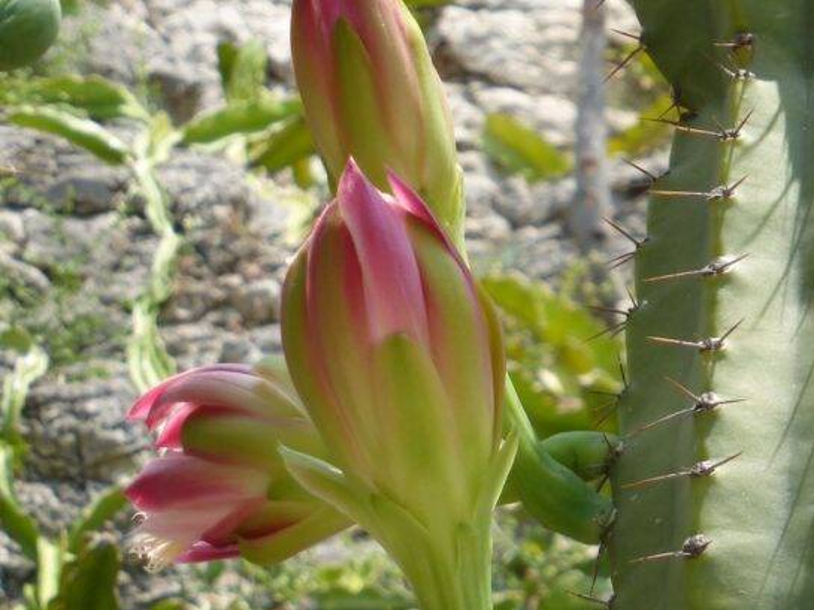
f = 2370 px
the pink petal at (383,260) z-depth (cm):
50.8
